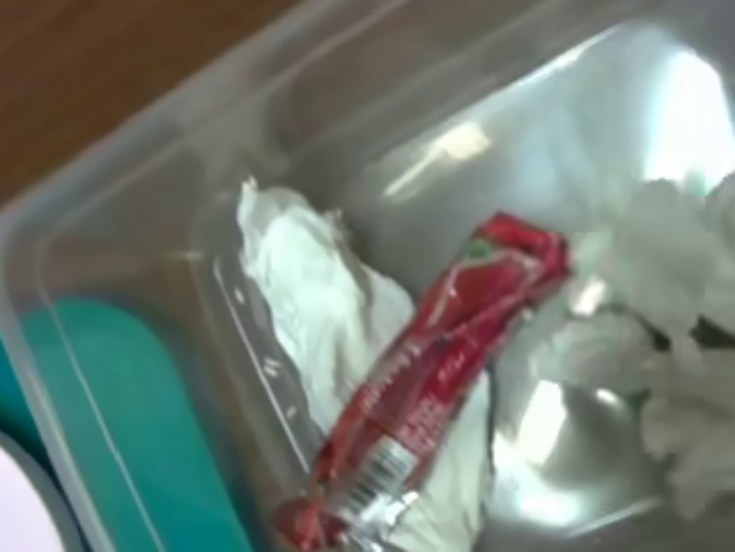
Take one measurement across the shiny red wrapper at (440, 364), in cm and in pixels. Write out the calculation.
Real span ≈ 13.5 cm
Edges: (323, 548), (531, 223)
Span in the image = √((531 - 323)² + (548 - 223)²) = 386 px
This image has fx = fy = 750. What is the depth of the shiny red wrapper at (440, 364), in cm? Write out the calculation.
Depth = focal length · real span / span in the image = 750 · 13.5 / 386 = 26.2 cm
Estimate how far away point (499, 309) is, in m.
0.257
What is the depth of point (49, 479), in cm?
32.4
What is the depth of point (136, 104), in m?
0.314
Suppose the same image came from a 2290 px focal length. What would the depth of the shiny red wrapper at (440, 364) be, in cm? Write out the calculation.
Depth = focal length · real span / span in the image = 2290 · 13.5 / 386 = 80.1 cm
